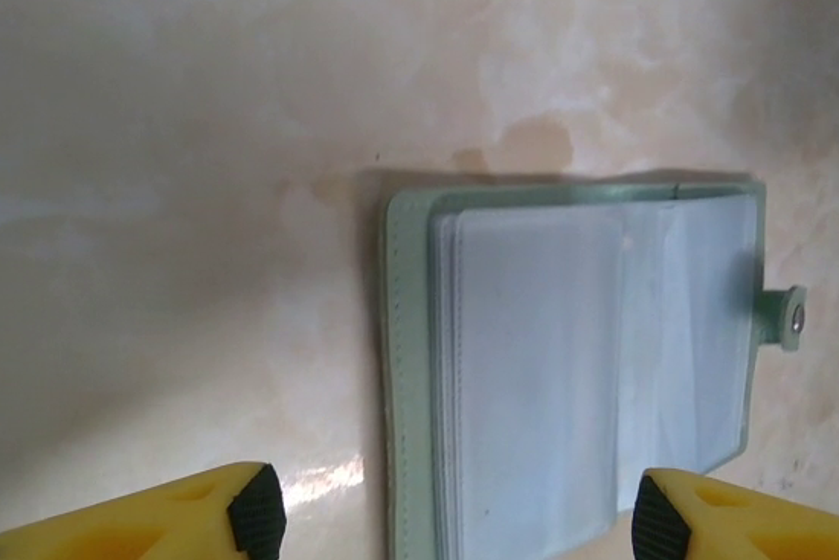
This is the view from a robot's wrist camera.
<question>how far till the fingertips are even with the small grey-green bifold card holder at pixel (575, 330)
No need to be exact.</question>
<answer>7 centimeters</answer>
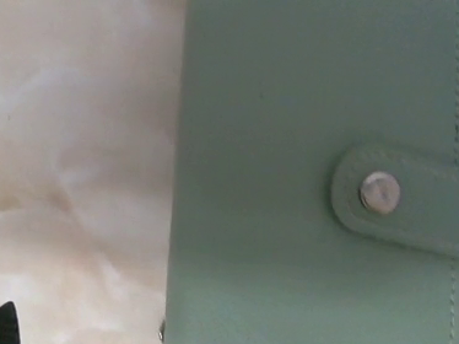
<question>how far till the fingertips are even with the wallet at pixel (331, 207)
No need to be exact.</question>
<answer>3 centimeters</answer>
